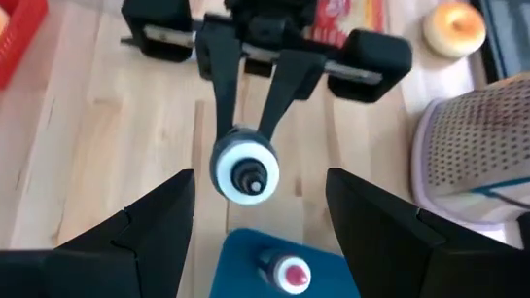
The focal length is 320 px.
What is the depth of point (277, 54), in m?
0.218
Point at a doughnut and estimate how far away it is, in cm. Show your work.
Location: (455, 30)
Edges: (441, 3), (467, 55)
Size in pixels = √((467 - 441)² + (55 - 3)²) = 58 px
Physical size ≈ 8.0 cm
Distance from the camera = focal length · physical size / size in pixels = 320 · 8.0 / 58 = 44.1 cm
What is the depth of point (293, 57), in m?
0.196
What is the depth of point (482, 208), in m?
0.326
